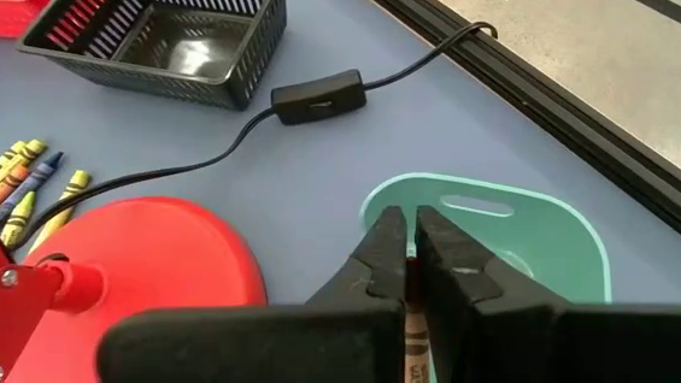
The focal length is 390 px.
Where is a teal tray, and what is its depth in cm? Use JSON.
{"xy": [526, 225], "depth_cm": 18.8}
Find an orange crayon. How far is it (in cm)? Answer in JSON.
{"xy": [6, 189], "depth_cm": 26.1}
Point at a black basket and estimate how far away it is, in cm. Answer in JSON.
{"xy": [162, 23], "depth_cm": 32.6}
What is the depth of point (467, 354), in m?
0.06
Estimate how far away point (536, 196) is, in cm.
16.9
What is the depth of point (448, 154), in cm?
25.1
